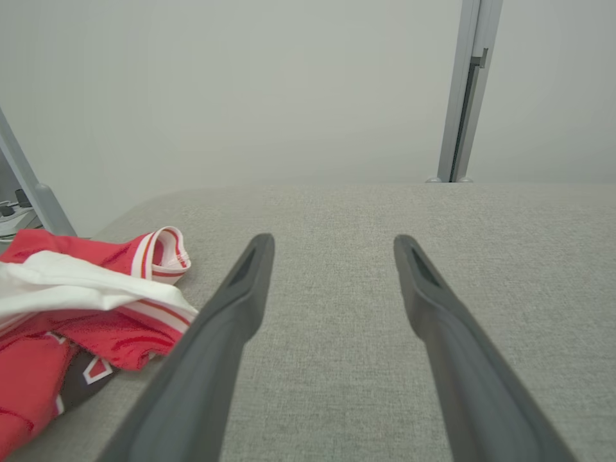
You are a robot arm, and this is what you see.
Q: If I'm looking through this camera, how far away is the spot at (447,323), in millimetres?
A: Around 69 millimetres
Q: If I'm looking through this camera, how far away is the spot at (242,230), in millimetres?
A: Around 341 millimetres
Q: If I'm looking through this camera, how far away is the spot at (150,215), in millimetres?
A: Around 416 millimetres
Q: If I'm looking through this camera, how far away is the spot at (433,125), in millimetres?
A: Around 619 millimetres
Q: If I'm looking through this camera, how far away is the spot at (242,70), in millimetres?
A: Around 614 millimetres
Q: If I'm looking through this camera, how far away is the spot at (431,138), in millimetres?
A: Around 634 millimetres
